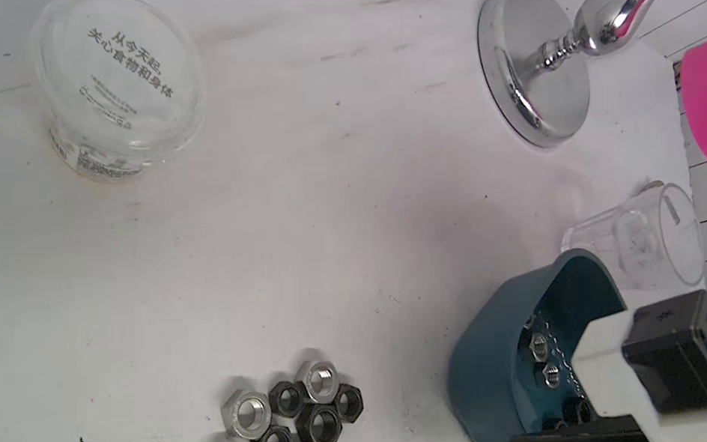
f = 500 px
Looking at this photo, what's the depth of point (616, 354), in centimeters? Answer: I'd say 20.1 cm.
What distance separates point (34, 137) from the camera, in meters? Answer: About 0.236 m.
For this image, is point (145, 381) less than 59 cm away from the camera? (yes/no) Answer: yes
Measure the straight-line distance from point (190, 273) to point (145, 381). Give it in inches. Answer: Best guess: 2.3 in.
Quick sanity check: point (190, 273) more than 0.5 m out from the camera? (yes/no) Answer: no
